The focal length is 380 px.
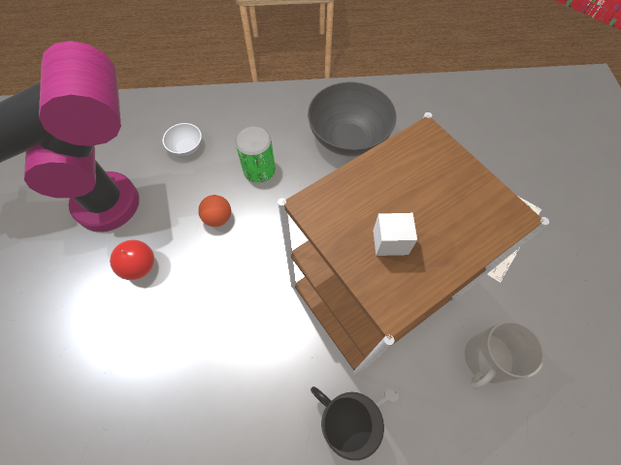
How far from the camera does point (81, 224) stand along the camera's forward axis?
0.783 meters

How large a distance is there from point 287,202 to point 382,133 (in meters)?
0.508

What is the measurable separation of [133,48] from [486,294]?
2254mm

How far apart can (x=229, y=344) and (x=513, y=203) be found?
525 millimetres

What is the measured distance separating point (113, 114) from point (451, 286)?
1.727 ft

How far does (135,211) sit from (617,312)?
993 mm

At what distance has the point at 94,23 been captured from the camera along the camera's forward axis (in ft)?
7.336

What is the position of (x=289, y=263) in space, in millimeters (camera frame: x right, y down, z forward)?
(-35, 52, 632)

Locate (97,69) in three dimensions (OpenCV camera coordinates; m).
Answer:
(-0.317, -0.243, 0.566)

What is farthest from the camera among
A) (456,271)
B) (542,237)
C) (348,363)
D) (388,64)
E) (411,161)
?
(388,64)

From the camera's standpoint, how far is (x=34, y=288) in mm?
754

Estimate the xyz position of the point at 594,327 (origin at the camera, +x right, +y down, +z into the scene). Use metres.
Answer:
(0.535, 0.180, 0.716)

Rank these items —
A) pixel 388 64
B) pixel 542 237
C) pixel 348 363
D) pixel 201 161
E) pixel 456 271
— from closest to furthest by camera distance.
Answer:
pixel 456 271 < pixel 348 363 < pixel 542 237 < pixel 201 161 < pixel 388 64

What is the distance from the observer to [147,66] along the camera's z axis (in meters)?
2.079

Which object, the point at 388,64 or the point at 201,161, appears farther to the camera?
the point at 388,64

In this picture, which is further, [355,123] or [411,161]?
[355,123]

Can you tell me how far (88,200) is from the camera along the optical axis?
74.5 centimetres

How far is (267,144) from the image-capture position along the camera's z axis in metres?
0.772

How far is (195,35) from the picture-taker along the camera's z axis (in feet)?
7.179

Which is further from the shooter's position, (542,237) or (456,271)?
(542,237)

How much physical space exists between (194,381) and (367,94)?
0.720 m

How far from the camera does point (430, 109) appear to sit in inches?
37.60

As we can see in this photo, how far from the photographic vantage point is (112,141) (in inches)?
35.99
